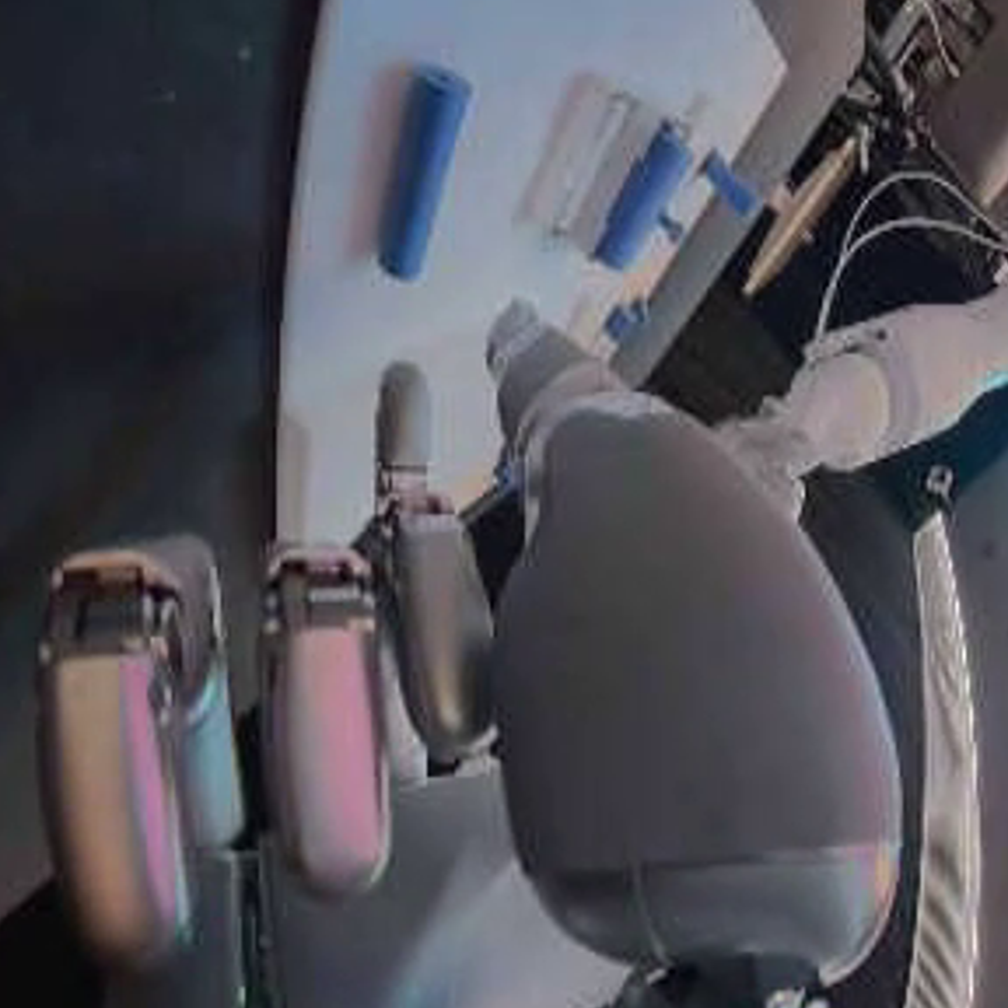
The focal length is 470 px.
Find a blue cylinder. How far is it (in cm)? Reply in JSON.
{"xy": [439, 96], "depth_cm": 9.9}
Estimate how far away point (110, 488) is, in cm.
11.8
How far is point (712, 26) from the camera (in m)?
0.172
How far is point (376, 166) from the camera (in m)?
0.116
